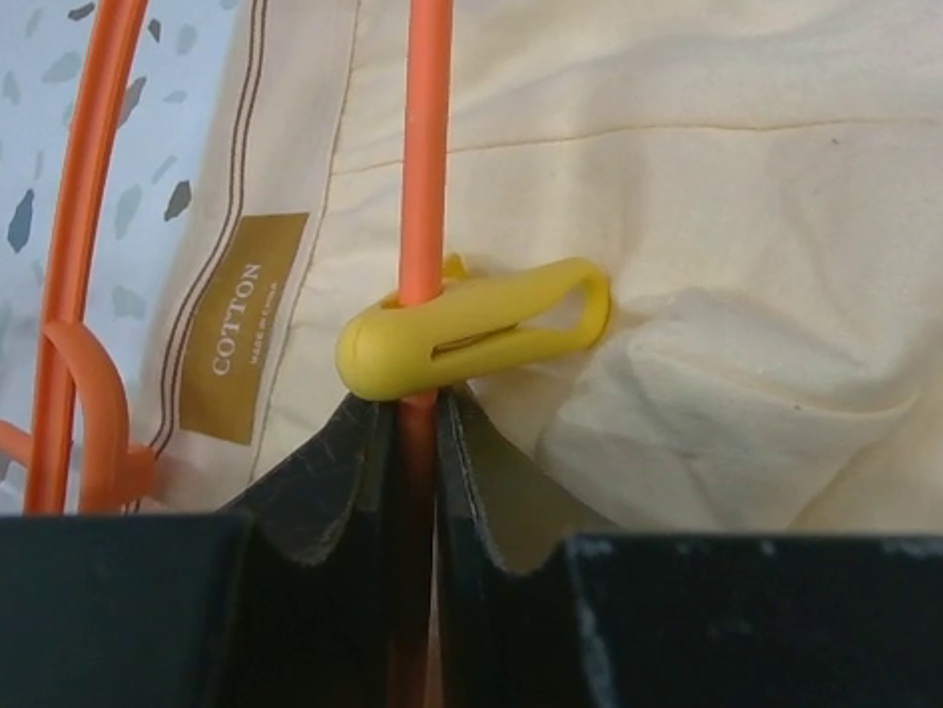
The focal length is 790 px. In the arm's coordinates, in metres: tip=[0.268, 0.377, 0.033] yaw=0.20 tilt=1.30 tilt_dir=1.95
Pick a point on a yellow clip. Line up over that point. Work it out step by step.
Yellow clip: pixel (397, 352)
Where the gripper would land: (449, 402)
Offset right in the picture ≈ 0.020 m (as if seen from straight overhead; perspective puts the point's pixel left of the landing spot)
Offset up in the picture ≈ -0.005 m (as if seen from straight overhead; perspective puts the point's pixel above the landing spot)
Picture right, in the arm's axes = (cos(yaw), sin(yaw)) = (cos(0.20), sin(0.20)) = (0.980, 0.199)
Picture up, in the arm's axes = (-sin(yaw), cos(yaw)) = (-0.199, 0.980)
Move = offset right * picture right + offset up * picture up = 0.020 * (0.980, 0.199) + (-0.005) * (-0.199, 0.980) = (0.021, -0.001) m
Goal = tip + move = (0.268, 0.377) + (0.021, -0.001) = (0.289, 0.376) m
Distance to move = sqrt(0.021^2 + (-0.001)^2) = 0.021 m
Already lined up (within 0.02 m)? 0.021 >= 0.02, so no
